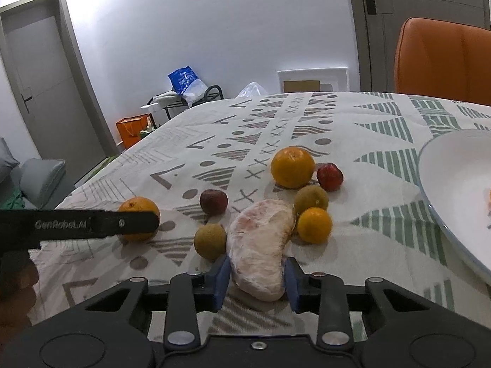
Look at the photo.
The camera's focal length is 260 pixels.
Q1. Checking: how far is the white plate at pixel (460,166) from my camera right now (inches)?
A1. 7.6 in

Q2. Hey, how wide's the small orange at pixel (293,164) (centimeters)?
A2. 3.8 cm

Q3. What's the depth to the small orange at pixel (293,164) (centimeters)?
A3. 23.0 cm

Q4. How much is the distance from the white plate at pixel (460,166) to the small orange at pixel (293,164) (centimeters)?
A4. 16.2 cm

